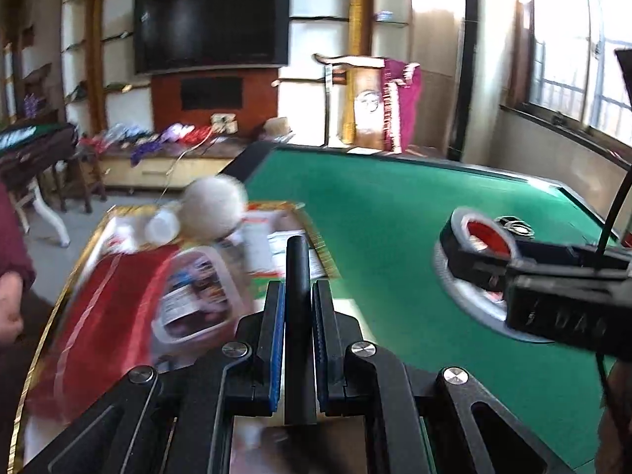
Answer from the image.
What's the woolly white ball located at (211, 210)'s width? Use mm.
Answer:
71 millimetres
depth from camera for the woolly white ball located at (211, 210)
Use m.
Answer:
0.273 metres
